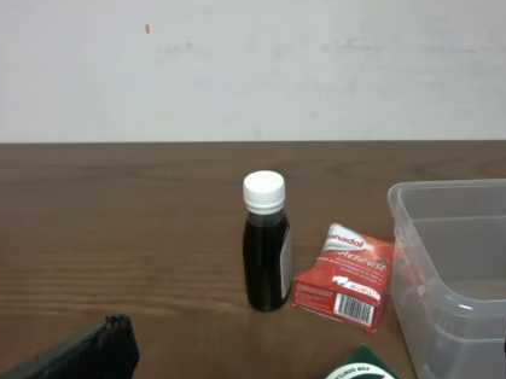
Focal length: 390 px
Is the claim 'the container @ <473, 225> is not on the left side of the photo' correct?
yes
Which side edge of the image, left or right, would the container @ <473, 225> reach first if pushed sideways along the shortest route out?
right
